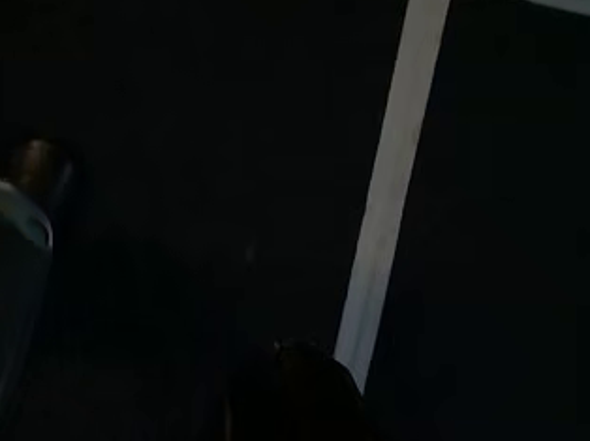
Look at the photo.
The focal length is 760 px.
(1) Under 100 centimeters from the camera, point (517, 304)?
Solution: Yep
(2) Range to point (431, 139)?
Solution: About 64.3 centimeters
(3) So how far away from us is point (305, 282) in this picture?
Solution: About 65.9 centimeters
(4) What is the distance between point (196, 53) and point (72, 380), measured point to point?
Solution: About 29.0 centimeters
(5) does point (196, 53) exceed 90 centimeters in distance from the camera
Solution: Nope
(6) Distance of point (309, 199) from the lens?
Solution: About 65.0 centimeters
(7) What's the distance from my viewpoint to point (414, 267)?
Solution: About 65.5 centimeters
